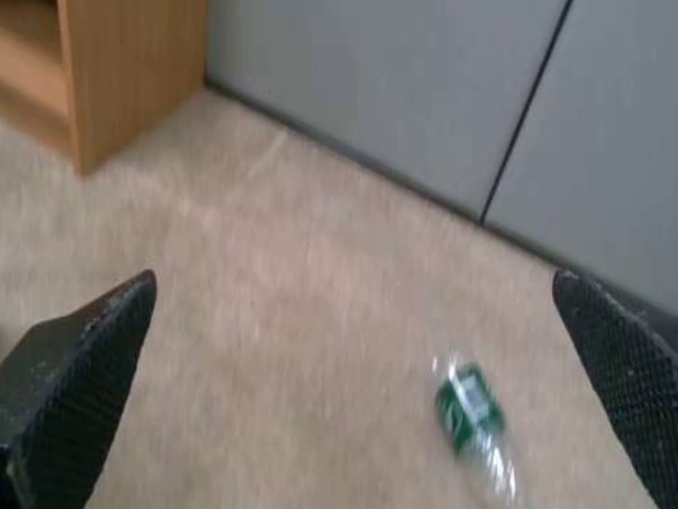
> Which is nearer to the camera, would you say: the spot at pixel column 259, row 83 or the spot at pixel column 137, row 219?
spot at pixel column 137, row 219
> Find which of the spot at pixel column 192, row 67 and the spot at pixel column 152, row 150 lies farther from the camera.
spot at pixel column 192, row 67
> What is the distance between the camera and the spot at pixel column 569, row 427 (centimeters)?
57.9
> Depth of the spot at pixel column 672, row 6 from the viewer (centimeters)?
58.6
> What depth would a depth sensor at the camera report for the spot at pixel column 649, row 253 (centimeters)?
73.3
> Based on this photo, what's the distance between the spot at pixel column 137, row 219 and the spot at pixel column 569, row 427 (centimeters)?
58.9
